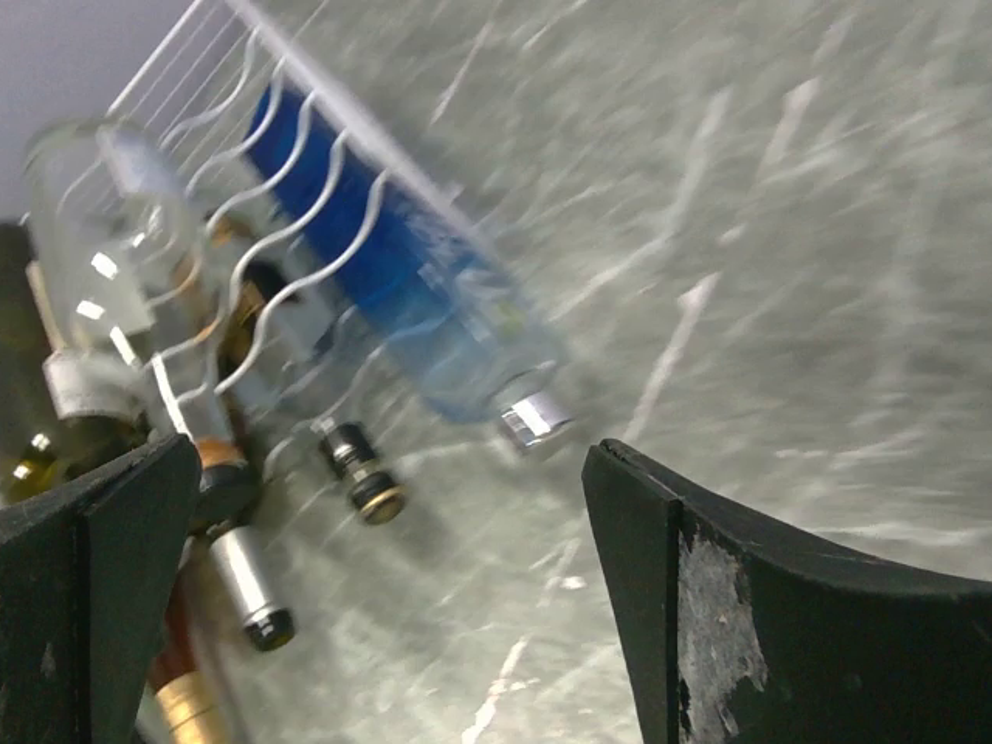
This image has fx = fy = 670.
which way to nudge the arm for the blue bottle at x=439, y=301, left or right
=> right
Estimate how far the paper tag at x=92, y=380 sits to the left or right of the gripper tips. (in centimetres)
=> 16.3 cm to the left
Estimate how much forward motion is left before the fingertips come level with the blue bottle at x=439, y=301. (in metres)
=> 0.173 m
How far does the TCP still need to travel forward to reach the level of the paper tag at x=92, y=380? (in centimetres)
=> 13.6 cm
